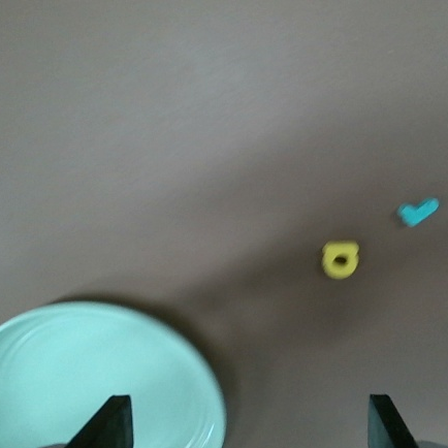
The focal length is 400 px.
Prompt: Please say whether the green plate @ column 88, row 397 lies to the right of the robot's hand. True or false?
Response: false

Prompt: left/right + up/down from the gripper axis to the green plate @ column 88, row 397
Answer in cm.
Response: 14 centimeters left, then 7 centimeters down

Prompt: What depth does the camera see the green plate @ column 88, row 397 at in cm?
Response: 32 centimeters

